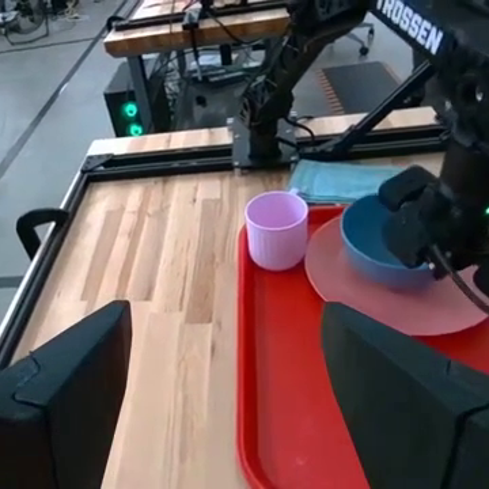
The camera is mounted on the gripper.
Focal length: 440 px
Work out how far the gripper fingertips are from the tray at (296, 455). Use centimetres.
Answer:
41.3 centimeters
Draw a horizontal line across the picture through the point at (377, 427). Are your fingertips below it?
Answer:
no
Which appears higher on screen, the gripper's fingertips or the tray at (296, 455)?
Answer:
the gripper's fingertips
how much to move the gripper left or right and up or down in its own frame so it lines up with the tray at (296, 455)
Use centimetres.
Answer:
right 9.7 centimeters, then down 30.5 centimeters
